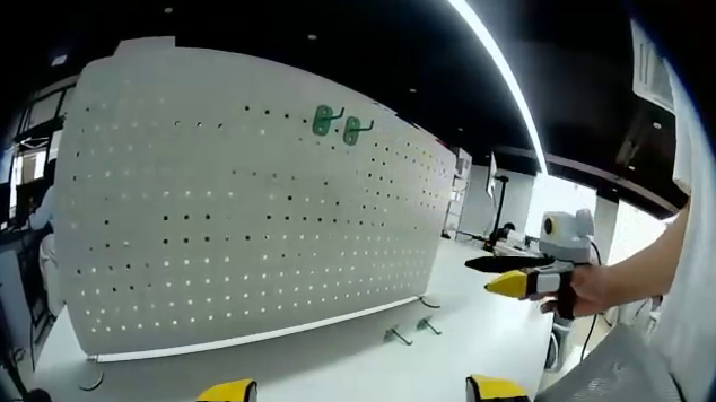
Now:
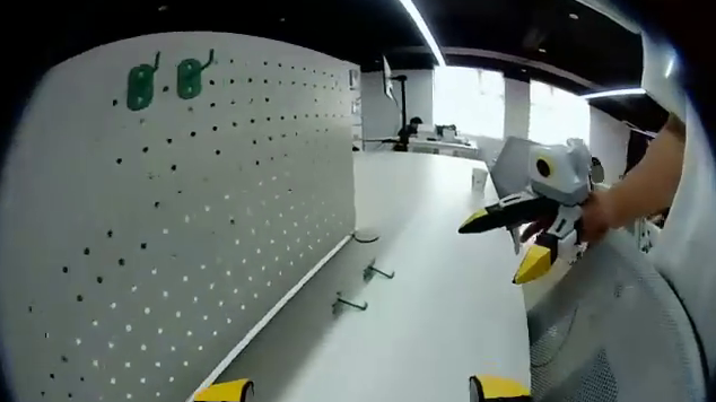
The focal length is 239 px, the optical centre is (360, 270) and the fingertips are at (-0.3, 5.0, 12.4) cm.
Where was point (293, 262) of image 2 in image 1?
[360, 293]
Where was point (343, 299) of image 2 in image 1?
[397, 331]
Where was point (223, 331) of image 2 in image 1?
[286, 309]
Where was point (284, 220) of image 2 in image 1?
[367, 258]
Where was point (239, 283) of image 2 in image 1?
[315, 284]
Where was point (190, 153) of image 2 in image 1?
[335, 179]
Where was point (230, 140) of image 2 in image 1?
[363, 184]
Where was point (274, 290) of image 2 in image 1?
[338, 305]
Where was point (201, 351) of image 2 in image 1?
[262, 313]
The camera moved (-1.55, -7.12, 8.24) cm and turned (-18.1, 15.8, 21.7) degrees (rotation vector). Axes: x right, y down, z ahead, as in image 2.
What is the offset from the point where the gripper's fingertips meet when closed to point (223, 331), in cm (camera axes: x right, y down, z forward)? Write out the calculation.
Match in image 1: (286, 309)
Lens distortion: too large to triangulate
Depth ≈ 24.4 cm
Right of the camera ≈ -16.3 cm
Down from the camera ≈ 7.2 cm
Offset = (right, down, depth) - fingertips = (-16.3, 7.2, 24.4) - (-0.3, 5.0, 12.4) = (-16.0, 2.2, 12.0) cm
Between the fingers? no
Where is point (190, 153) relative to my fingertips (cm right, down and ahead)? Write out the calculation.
Match in image 1: (335, 179)
Lens distortion: too large to triangulate
Depth ≈ 15.8 cm
Right of the camera ≈ -15.6 cm
Down from the camera ≈ -10.7 cm
Offset = (right, down, depth) - fingertips = (-15.6, -10.7, 15.8) - (-0.3, 5.0, 12.4) = (-15.3, -15.7, 3.4) cm
Between the fingers? no
